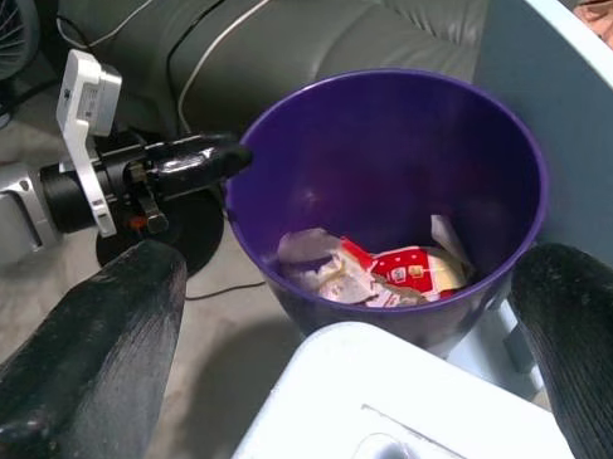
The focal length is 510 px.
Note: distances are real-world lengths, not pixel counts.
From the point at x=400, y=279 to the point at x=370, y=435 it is 463 mm.
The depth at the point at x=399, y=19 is 849 mm.
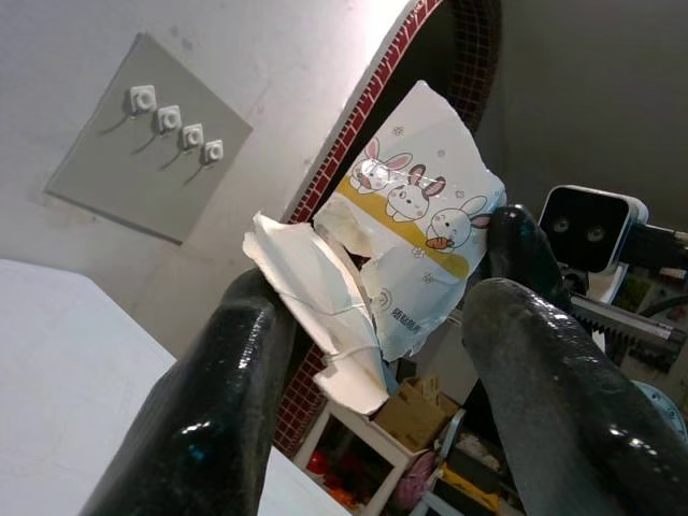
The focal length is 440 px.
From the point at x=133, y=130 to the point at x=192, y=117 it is 115 mm.
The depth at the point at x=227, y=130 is 868 mm.
